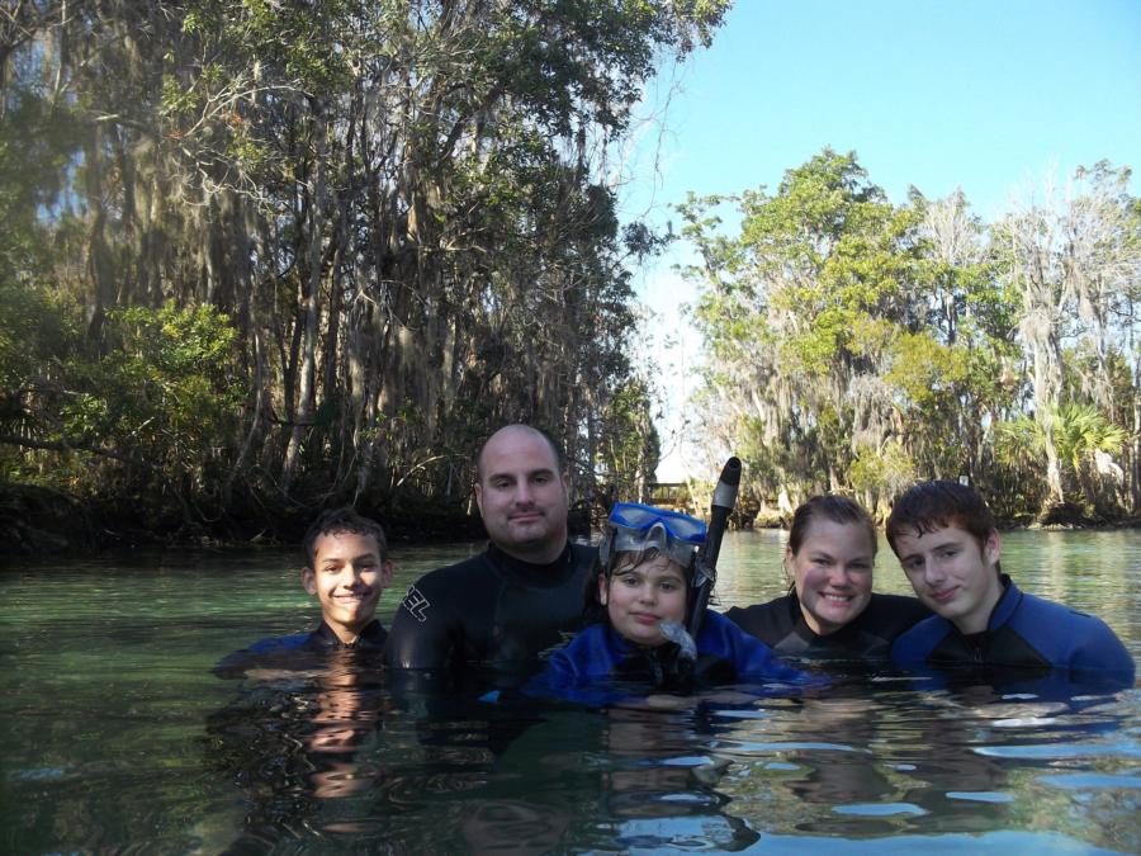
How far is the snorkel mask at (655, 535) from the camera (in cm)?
406.2
